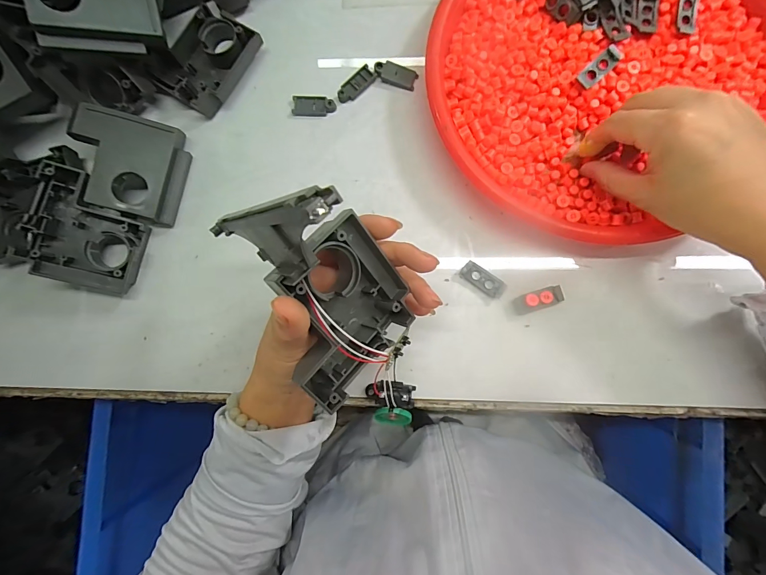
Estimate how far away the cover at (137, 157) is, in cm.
28.2
